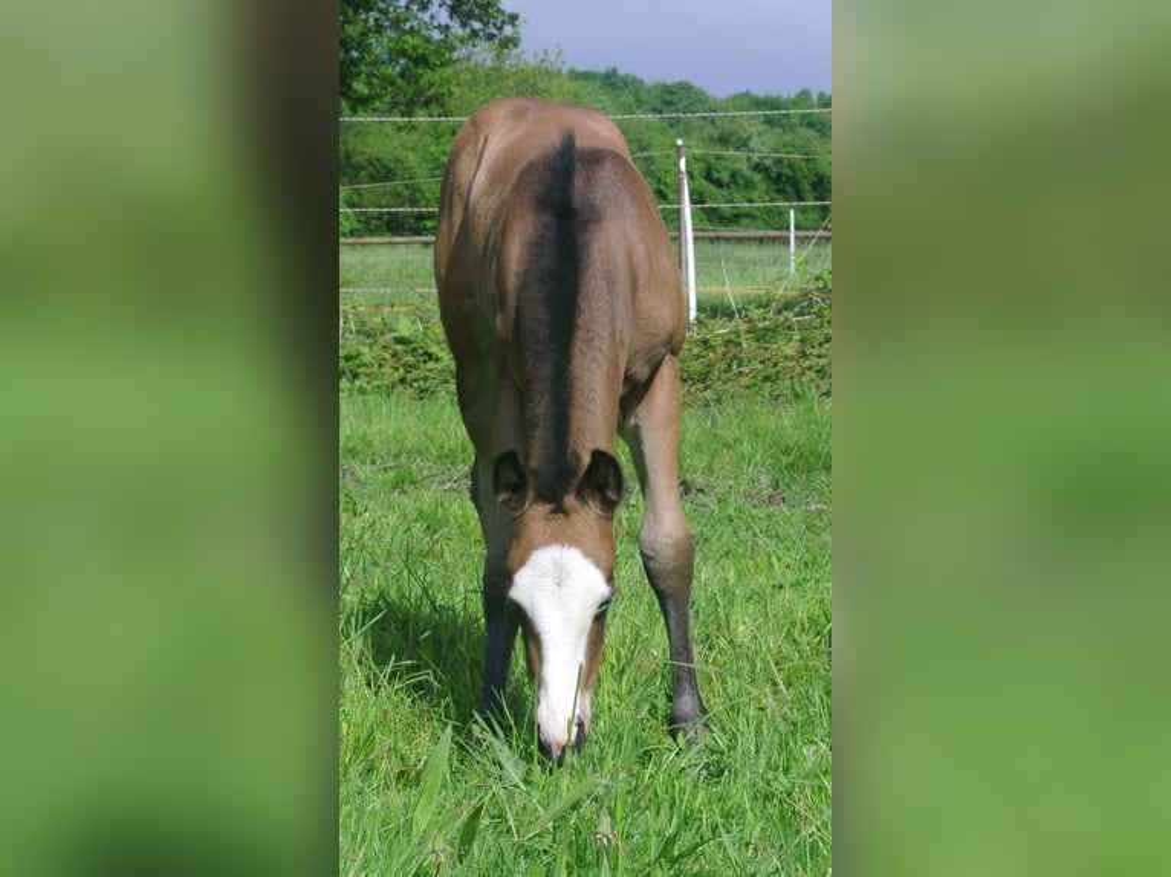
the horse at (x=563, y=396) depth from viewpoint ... 232.9 cm
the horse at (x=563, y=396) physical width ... 30.9 cm
